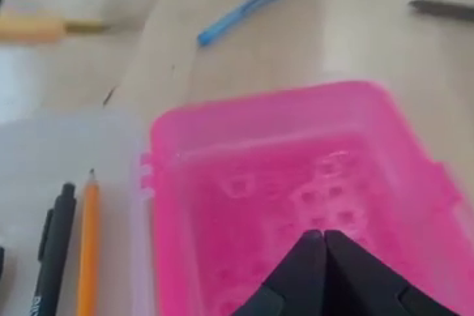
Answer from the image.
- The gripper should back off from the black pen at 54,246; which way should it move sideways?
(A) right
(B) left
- A
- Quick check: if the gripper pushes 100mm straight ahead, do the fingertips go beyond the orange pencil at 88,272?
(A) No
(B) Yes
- B
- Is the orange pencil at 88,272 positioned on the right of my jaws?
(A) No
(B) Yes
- A
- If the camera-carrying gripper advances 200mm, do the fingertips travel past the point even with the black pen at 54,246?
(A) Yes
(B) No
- A
